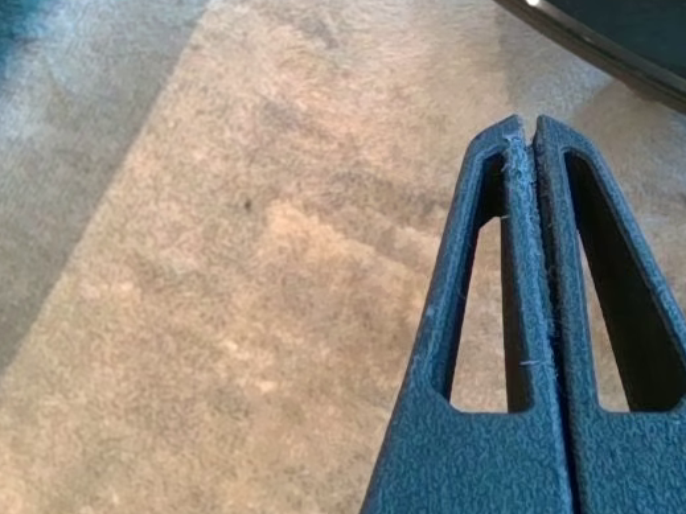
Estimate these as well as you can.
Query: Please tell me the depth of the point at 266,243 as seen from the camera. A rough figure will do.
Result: 776 millimetres
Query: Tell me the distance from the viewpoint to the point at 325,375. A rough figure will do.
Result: 728 millimetres
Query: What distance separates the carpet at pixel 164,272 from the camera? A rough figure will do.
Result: 792 millimetres
